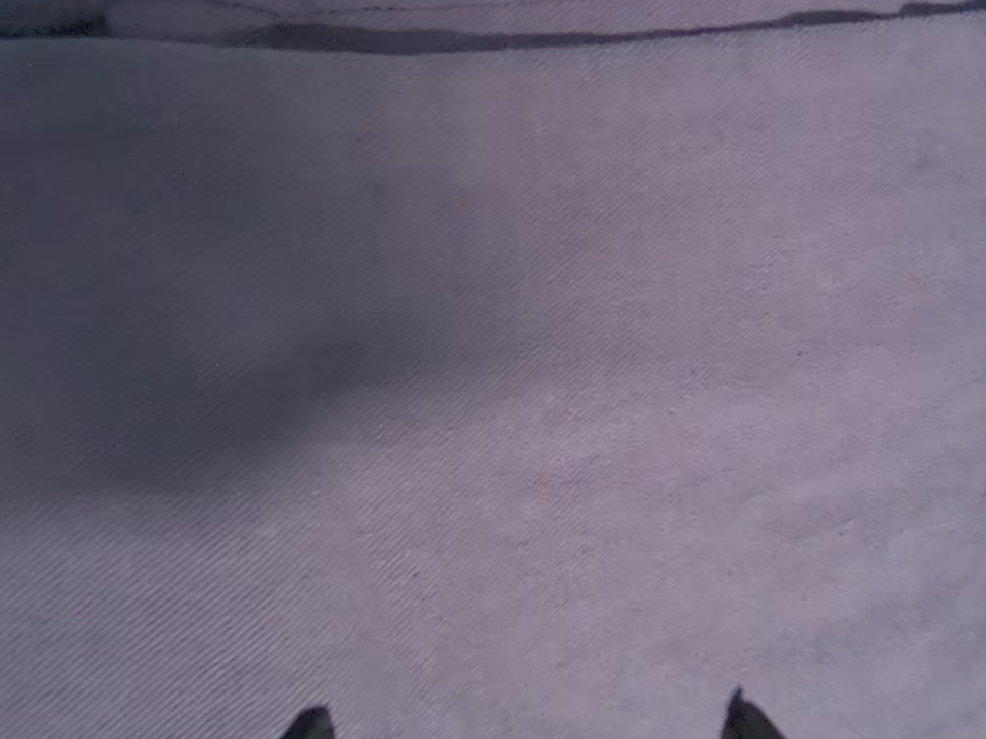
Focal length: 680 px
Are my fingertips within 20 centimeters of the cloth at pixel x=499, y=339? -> Yes
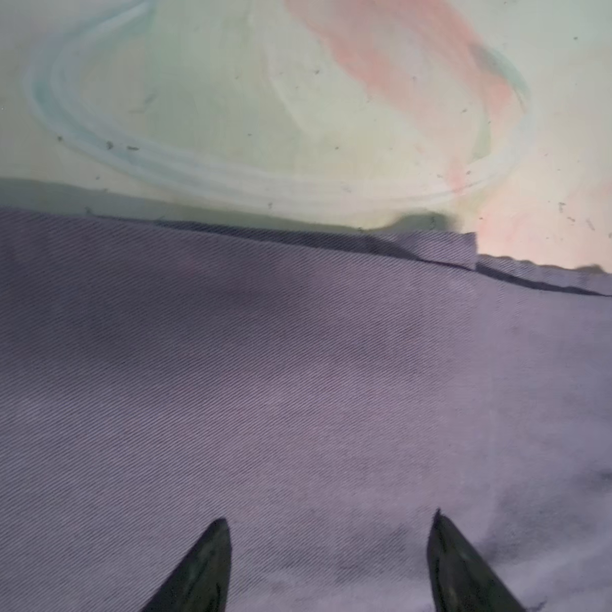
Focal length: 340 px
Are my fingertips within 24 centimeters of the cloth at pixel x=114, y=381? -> Yes
